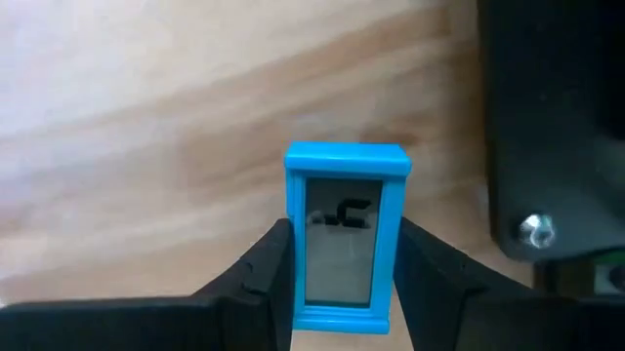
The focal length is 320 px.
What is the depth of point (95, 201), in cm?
10.8
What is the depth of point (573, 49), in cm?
7.3
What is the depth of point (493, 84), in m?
0.076
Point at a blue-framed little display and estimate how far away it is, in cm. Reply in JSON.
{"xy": [346, 175], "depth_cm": 9.2}
